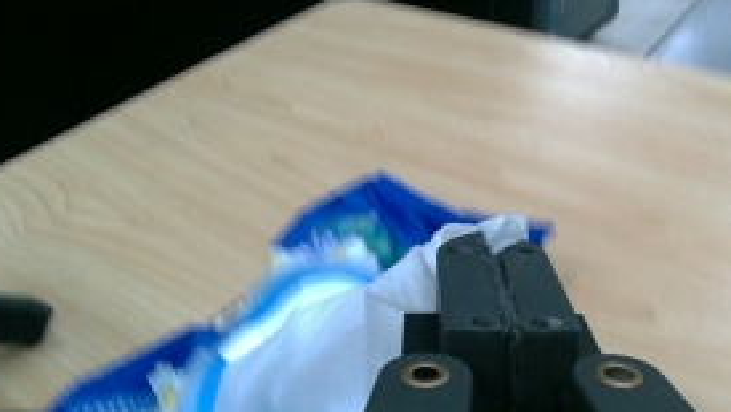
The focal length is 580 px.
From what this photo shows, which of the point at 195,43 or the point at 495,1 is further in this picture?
the point at 495,1

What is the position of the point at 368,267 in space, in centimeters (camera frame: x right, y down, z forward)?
(0.2, 2.6, 24.7)

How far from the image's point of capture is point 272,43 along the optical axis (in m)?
0.542

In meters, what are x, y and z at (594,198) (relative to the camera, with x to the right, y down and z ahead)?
(0.131, -0.005, 0.318)

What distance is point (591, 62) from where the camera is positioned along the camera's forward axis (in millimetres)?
441

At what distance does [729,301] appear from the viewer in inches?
9.70

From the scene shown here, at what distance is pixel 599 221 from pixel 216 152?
0.835 feet

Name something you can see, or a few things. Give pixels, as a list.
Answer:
- wipe (410, 291)

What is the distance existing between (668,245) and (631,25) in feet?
6.431

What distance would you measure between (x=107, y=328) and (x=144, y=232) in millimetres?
72

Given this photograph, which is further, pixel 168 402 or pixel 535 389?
pixel 168 402

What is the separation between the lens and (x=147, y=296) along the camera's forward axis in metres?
0.310

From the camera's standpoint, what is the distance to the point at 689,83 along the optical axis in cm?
39.9

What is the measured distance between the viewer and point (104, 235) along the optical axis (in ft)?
1.168

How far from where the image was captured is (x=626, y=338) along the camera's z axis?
24.1 centimetres

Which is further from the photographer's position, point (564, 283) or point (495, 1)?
point (495, 1)

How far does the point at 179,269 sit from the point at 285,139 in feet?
0.422

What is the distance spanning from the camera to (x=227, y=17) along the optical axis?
120.0 cm
